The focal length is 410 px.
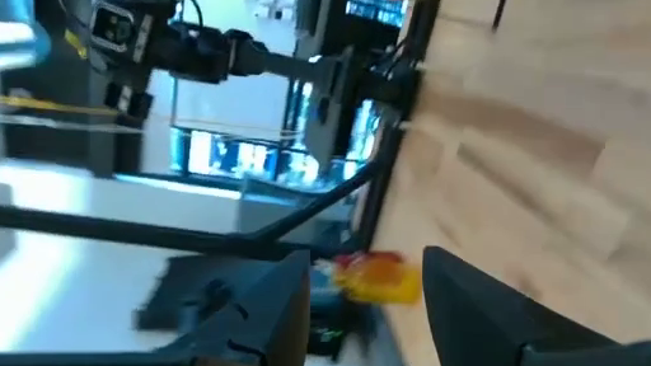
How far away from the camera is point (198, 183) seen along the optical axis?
3944 mm

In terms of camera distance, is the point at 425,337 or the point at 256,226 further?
the point at 256,226

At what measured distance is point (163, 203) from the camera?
3.757 metres

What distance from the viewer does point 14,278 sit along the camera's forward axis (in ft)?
10.445

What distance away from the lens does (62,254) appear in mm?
3514

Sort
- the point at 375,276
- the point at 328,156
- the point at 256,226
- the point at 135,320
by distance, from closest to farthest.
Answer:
the point at 375,276
the point at 328,156
the point at 256,226
the point at 135,320

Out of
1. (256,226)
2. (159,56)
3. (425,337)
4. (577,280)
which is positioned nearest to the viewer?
(577,280)

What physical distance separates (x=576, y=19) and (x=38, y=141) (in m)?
4.232

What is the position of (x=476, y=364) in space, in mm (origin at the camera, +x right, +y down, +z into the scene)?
(27, 33, 73)

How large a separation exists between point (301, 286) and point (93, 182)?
418.1 centimetres

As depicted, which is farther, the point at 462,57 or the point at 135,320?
the point at 135,320

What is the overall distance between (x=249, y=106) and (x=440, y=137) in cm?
320.5

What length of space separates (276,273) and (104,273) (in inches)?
156.08

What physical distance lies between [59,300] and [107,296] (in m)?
0.333

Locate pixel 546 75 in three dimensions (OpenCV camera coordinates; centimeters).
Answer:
(22.0, -10.7, 40.9)

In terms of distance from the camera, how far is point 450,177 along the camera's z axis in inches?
22.57

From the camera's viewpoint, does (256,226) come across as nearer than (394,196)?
No

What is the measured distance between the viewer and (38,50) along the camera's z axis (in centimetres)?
305.7

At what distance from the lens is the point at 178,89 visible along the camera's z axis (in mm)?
3569

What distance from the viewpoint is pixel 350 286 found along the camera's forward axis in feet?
1.993

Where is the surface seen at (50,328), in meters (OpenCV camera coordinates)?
(-2.004, 1.060, 2.961)

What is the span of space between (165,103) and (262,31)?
42.23 inches

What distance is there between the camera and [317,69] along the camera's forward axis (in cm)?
74.0
